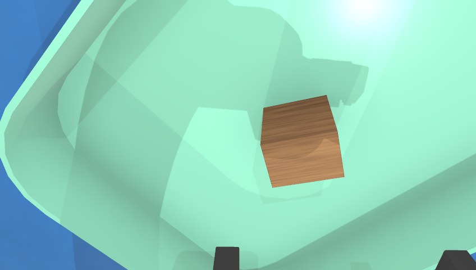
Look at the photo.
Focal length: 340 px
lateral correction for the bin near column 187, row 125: 7.2 centimetres left
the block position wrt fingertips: 0.3 centimetres left; 0.6 centimetres up; 7.2 centimetres forward
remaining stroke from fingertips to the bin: 12.7 centimetres
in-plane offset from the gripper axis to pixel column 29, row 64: 17.9 centimetres left; 2.5 centimetres up
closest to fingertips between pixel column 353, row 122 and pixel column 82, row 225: pixel column 353, row 122
